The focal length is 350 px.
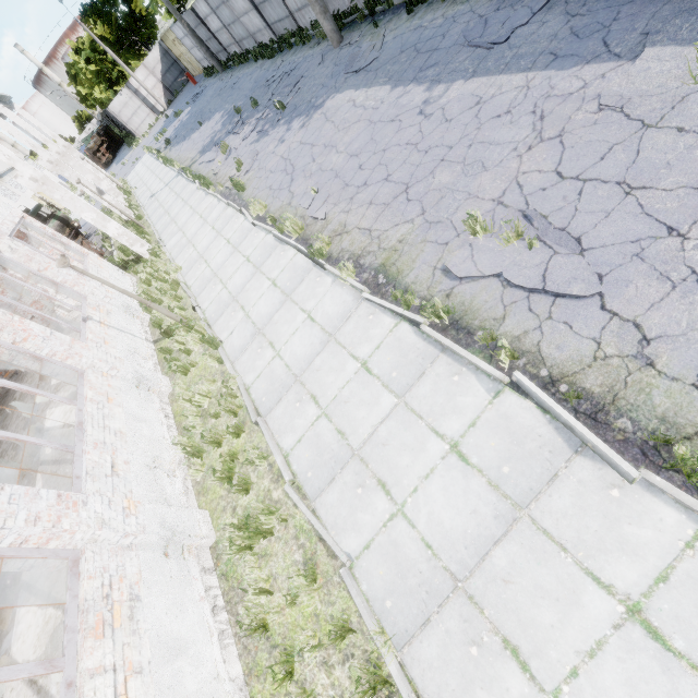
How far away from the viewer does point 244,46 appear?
23344 millimetres

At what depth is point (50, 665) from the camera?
11.3 feet

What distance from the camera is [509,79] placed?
679 centimetres

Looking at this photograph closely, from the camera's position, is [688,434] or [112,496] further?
[112,496]

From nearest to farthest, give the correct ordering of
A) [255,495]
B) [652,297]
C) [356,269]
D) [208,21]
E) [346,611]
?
[652,297] → [346,611] → [255,495] → [356,269] → [208,21]

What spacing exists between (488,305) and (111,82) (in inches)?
1876

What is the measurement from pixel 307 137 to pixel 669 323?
1125cm

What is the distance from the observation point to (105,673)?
11.7 feet

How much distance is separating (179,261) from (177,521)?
1045 cm

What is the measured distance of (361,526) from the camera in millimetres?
4500

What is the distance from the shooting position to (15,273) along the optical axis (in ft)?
32.1

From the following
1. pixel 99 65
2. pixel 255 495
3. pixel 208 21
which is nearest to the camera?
pixel 255 495

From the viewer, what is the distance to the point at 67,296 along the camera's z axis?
10.6 metres

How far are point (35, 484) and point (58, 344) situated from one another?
12.2 ft

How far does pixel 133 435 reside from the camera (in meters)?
6.86

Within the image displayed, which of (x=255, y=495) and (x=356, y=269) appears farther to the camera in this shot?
(x=356, y=269)

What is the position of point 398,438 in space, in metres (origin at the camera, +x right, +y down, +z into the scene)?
(0.67, 1.22, 4.75)

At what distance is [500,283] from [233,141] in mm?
16279

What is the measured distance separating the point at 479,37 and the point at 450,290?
7040 mm

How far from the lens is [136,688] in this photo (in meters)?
3.65

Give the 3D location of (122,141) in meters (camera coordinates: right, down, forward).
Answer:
(-32.16, -29.52, 49.59)

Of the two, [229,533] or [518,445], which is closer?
[518,445]

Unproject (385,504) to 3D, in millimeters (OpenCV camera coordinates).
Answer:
(465, 1980, 4445)
